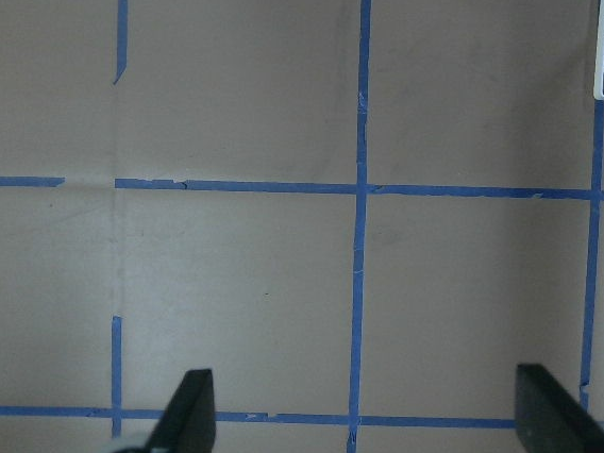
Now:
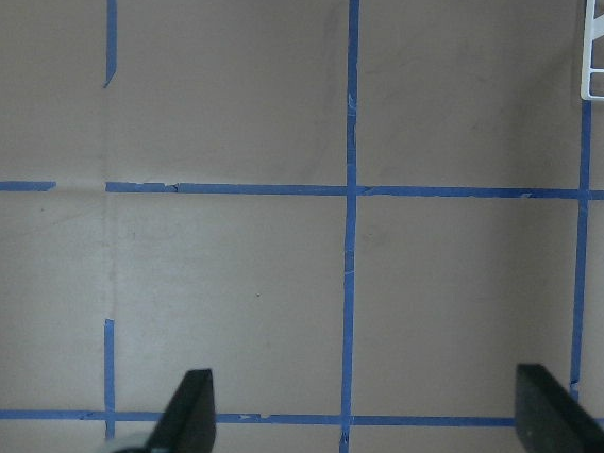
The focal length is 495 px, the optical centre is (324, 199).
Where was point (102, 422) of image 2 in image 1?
[109, 420]
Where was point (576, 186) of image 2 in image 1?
[588, 187]
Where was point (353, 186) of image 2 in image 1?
[363, 185]
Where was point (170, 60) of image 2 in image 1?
[180, 56]
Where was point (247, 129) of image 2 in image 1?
[257, 126]
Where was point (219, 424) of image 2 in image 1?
[224, 423]
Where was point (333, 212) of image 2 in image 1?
[343, 210]
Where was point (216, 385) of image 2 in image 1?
[220, 384]
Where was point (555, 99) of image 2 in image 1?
[568, 99]
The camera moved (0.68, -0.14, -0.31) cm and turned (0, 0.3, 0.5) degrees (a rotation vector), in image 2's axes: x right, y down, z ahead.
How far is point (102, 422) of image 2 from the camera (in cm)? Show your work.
Match in image 1: (109, 420)
Lens distortion: small
Without the rotation = (109, 420) rotated by (0, -0.3, -0.5) degrees = (108, 422)
Parallax in x = 108 - 102 = 6 px, too small to triangulate
Estimated depth ≈ 51.6 cm
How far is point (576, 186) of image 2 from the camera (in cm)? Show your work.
Match in image 1: (588, 187)
Lens distortion: small
Without the rotation = (588, 187) rotated by (0, -0.3, -0.5) degrees = (585, 185)
Parallax in x = 585 - 576 = 9 px, too small to triangulate
Estimated depth ≈ 50.5 cm
